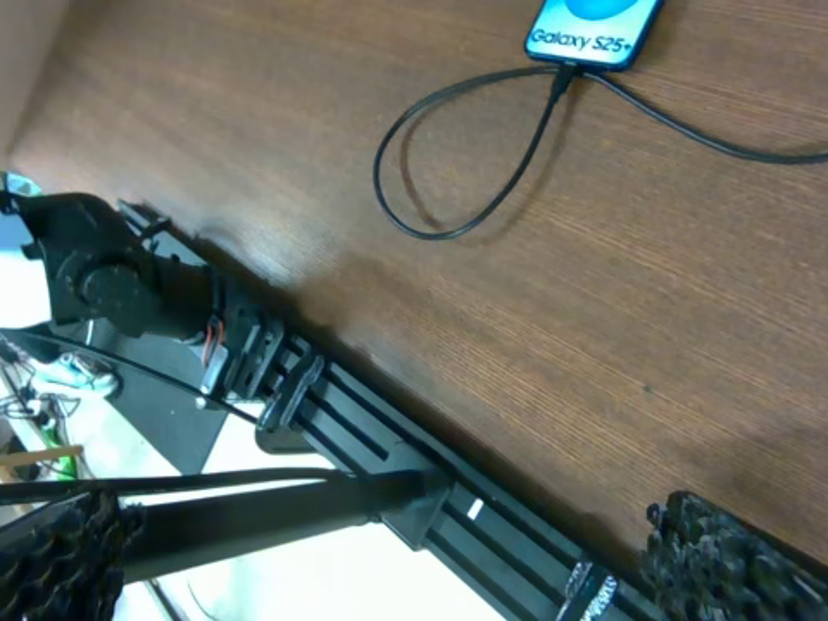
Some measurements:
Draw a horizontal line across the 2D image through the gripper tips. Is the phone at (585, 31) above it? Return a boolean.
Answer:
true
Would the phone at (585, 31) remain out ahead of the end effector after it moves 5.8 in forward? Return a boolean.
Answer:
true
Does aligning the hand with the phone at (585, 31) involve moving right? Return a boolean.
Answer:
true
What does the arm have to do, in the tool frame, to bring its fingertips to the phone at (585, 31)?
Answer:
4.6 in right / 3.3 in up / 12.6 in forward
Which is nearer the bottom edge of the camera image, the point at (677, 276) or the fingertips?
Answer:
the fingertips
